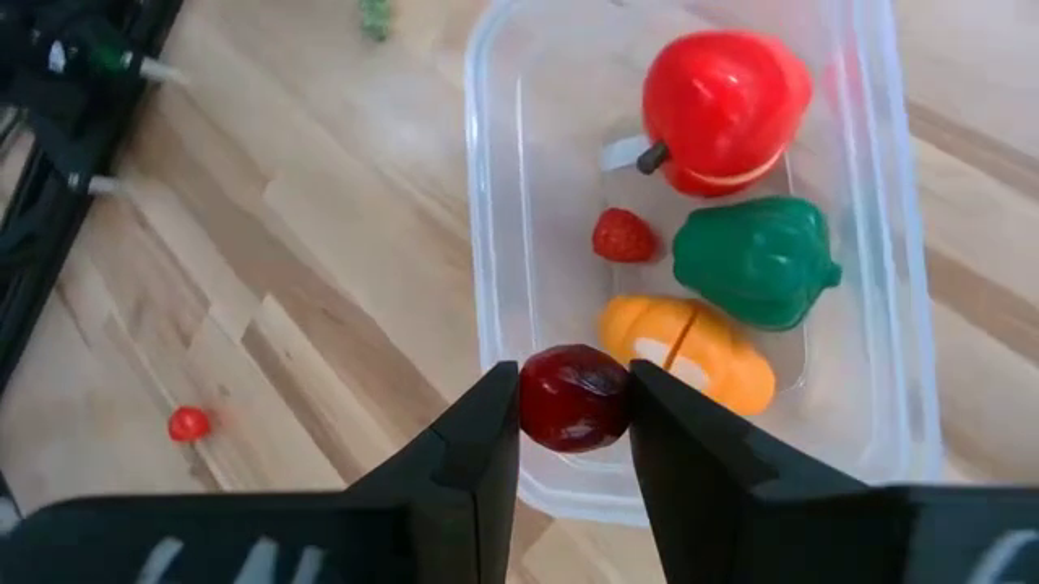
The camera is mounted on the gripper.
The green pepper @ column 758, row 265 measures 5.2 centimetres across.
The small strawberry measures 2.7 centimetres across.
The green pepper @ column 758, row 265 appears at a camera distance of 17.8 centimetres.
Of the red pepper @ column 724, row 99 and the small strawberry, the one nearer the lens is the red pepper.
